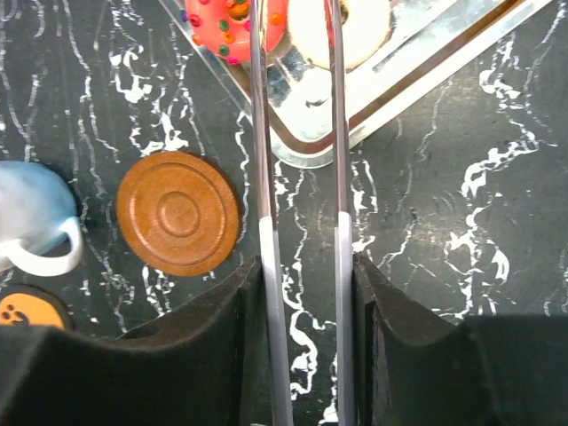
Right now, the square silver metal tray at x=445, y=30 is 22 cm from the gripper tips.
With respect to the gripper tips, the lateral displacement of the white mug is 23 cm left.
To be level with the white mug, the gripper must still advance 10 cm.
